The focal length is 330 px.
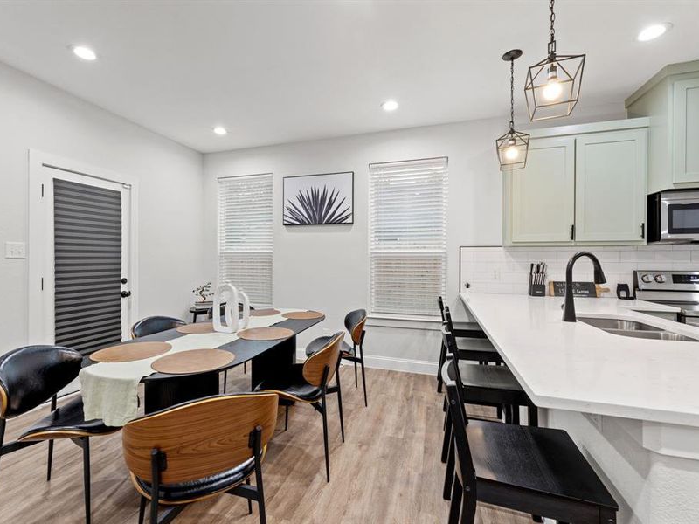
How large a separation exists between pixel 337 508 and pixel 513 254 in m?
2.88

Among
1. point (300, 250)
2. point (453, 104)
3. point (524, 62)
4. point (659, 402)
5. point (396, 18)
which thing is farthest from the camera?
point (300, 250)

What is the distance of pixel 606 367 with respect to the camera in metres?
1.13

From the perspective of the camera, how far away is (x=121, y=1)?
6.18 feet

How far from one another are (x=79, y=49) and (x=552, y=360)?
3.45m

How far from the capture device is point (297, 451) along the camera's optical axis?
2.21m

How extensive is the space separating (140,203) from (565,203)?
440 centimetres

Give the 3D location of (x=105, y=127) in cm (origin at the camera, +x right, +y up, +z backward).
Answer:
(-251, 138, -325)

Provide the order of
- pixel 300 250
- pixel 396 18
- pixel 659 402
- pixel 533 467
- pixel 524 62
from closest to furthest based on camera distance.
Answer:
pixel 659 402
pixel 533 467
pixel 396 18
pixel 524 62
pixel 300 250

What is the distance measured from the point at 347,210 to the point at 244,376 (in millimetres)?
2226

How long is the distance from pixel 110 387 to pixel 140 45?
2318 millimetres

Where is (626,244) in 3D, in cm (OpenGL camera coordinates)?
(248, 15, -310)

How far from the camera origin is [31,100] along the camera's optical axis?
2.63 m

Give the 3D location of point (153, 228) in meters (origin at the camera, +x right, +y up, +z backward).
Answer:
(-2.34, 0.40, -3.80)

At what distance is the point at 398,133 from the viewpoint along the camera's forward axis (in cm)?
387

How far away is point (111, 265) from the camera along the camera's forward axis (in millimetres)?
3305

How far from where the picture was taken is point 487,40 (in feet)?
7.62

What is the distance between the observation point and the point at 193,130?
3.81 m

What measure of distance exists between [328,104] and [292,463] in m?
3.05

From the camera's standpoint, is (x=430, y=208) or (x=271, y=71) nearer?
(x=271, y=71)

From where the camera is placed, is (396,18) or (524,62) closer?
(396,18)

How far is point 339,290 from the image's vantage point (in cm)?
407

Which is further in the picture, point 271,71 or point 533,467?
point 271,71
